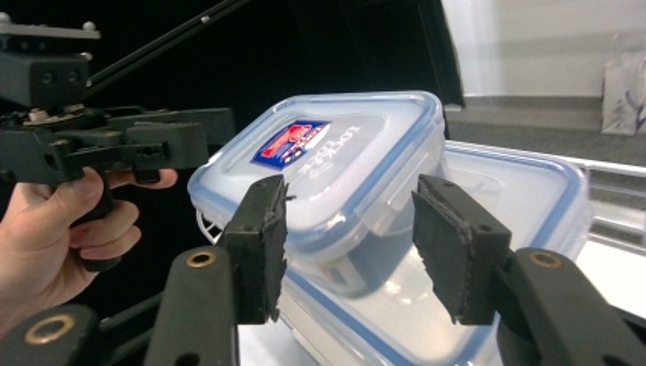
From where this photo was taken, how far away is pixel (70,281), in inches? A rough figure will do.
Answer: 9 inches.
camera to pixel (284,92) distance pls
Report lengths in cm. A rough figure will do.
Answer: 131 centimeters.
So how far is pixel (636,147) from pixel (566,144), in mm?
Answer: 212 millimeters.
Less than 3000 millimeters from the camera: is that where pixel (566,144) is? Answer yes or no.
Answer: Yes.
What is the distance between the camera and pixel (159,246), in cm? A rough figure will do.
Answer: 118 centimeters.
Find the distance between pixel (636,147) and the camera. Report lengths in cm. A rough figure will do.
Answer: 122 centimeters.
